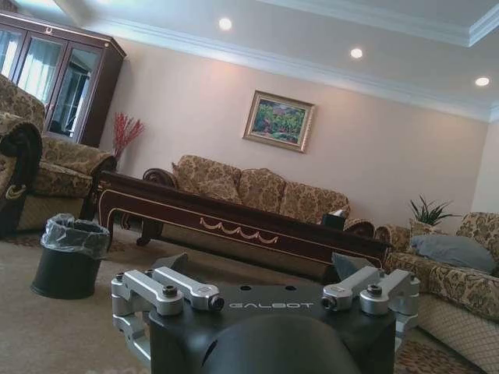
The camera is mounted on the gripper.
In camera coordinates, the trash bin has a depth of 1.116 m.
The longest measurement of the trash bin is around 0.334 m.
